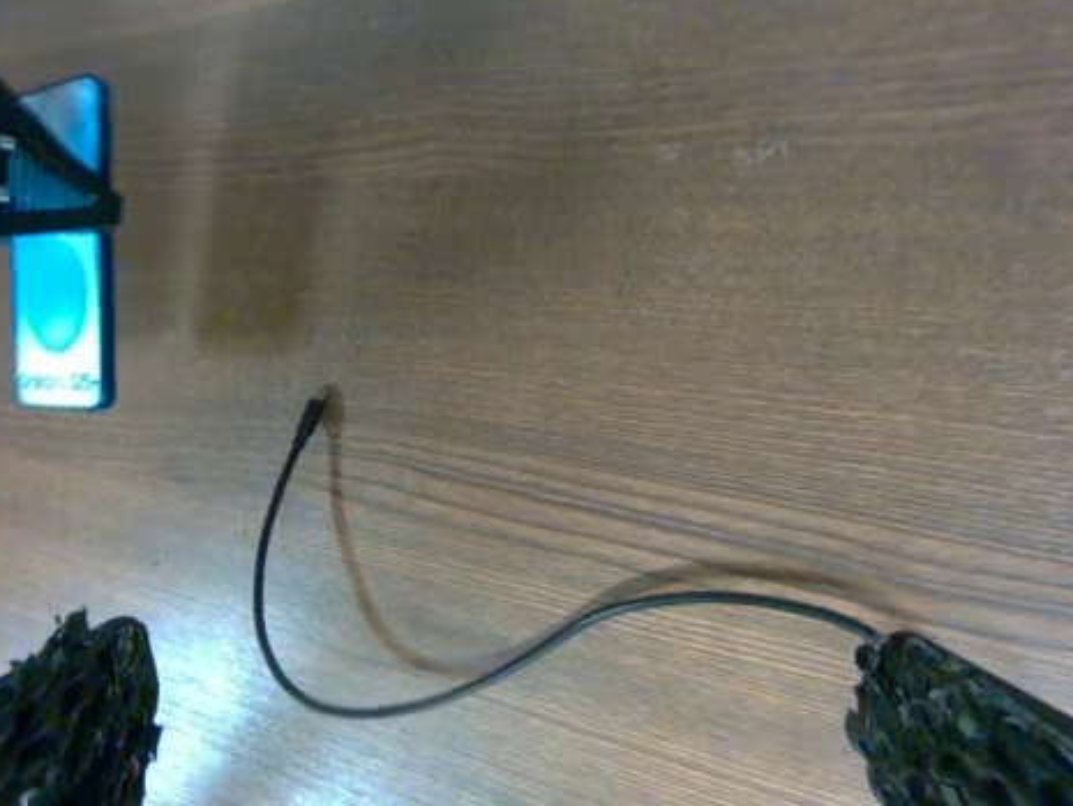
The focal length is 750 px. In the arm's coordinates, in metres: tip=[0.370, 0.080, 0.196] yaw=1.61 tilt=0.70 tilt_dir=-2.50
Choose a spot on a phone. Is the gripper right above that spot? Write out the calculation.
Phone: at (56, 262)
Going straight down, the gripper lands at: (762, 548)
Gap right in the picture ≈ -0.313 m
Gap up in the picture ≈ 0.129 m
Picture right, in the arm's axes = (cos(yaw), sin(yaw)) = (cos(1.61), sin(1.61)) = (-0.039, 0.999)
Picture up, in the arm's axes = (-sin(yaw), cos(yaw)) = (-0.999, -0.039)
Move = gap right × picture right + gap up × picture up = -0.313 × (-0.039, 0.999) + 0.129 × (-0.999, -0.039) = (-0.117, -0.318) m
Goal = tip + move = (0.370, 0.080) + (-0.117, -0.318) = (0.253, -0.238) m
Distance to move = √((-0.117)² + (-0.318)²) = 0.339 m
Lined up (within 0.02 m)? 0.339 ≥ 0.02, so no
